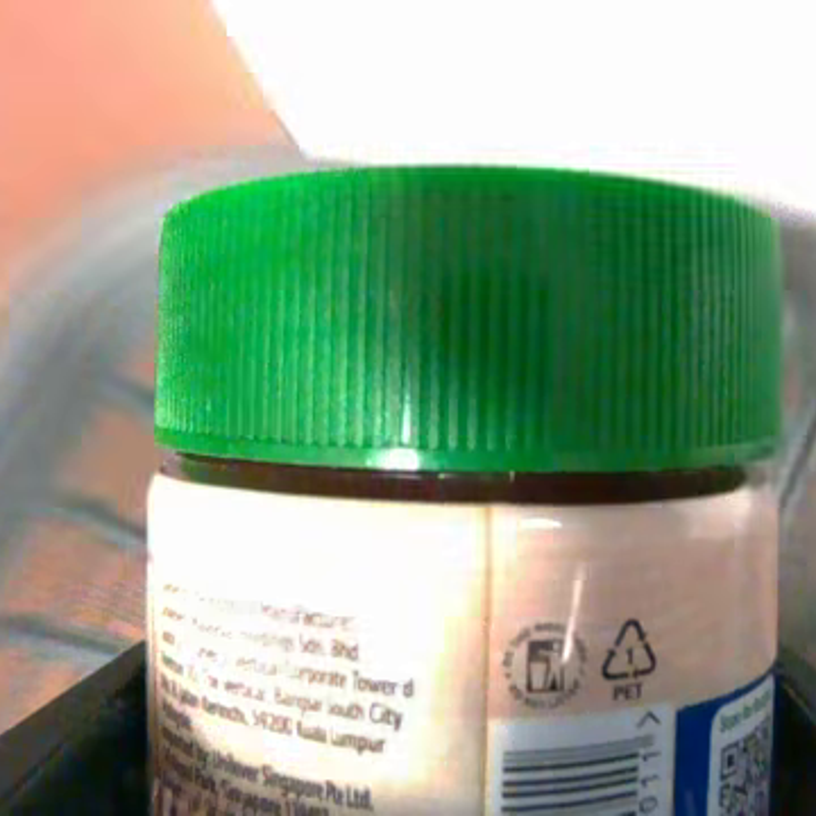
**is the green ribbed lid located at (x=431, y=318) thinner than 4 centimetres across
Yes or no?**
Yes

**How much distance separates the camera from the jar located at (x=461, y=502)? Give it in cm. Reply in plain English.**
6.2 centimetres.

**For the log: distance between the barcode located at (x=576, y=780) and the green ribbed lid located at (x=431, y=318)? Give it in cm. Reply in plain English.**
The distance is about 4.0 centimetres.

**how long is the green ribbed lid located at (x=431, y=318)
Give it in cm. Reply in plain English.**
It measures roughly 6.3 centimetres.

